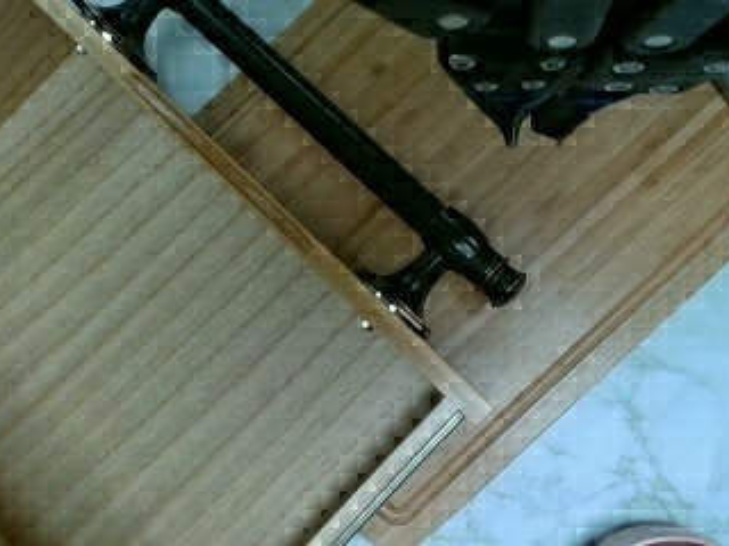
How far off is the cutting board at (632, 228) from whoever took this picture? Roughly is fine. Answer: 42 cm.
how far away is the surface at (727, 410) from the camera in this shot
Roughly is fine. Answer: 40 cm.
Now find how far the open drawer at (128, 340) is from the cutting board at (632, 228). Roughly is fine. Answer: 32 cm.
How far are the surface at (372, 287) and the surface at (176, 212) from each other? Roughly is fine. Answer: 17 cm.
